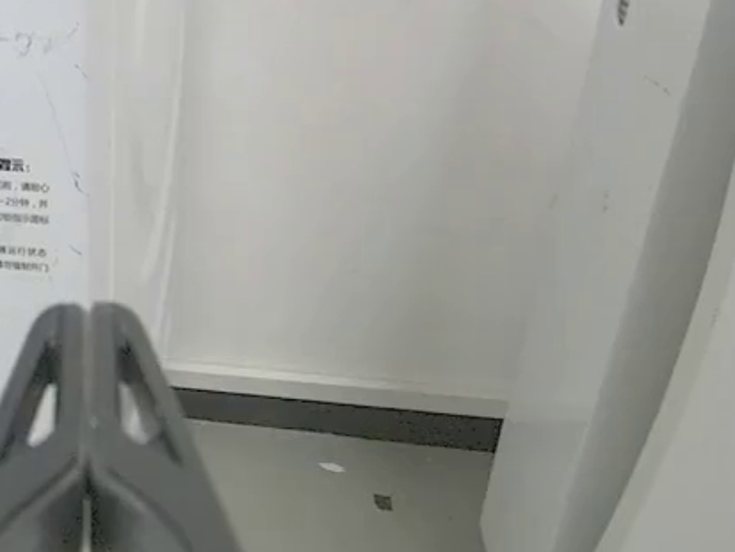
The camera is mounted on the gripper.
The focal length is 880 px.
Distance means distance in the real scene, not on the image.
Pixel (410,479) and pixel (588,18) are 46.3 cm apart.
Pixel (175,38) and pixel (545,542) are 44.9 cm apart.
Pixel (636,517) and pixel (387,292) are 37.4 cm apart.
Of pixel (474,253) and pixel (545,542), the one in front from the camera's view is pixel (545,542).
